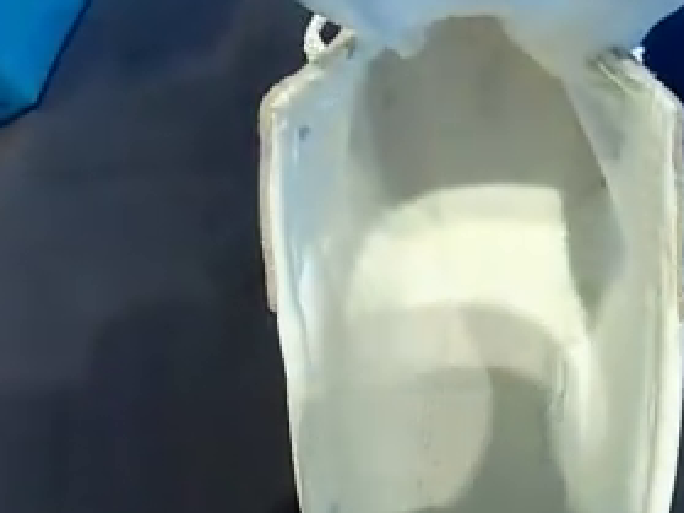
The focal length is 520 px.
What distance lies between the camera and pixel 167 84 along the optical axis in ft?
0.912

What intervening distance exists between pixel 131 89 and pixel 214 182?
0.353 ft

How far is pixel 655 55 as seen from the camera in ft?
0.729

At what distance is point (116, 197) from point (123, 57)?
0.114m

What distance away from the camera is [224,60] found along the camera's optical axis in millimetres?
274

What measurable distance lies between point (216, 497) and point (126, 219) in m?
0.140

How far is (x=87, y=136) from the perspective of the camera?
280mm

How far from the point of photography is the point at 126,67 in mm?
297

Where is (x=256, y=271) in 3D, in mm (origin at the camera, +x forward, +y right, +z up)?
(216, -36, -5)

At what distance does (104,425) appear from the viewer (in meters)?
0.208

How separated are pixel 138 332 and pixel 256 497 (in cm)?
9.0

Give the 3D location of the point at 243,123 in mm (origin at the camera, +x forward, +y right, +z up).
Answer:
(250, -50, 66)

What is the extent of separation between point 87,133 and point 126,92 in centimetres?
3.3

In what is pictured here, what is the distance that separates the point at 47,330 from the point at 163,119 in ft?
0.400

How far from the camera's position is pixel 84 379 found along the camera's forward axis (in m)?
0.219

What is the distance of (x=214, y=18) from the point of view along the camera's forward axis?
0.965ft

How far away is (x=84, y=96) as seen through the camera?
0.297 meters

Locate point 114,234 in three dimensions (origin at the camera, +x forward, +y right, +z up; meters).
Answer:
(0.244, -0.115, 0.016)
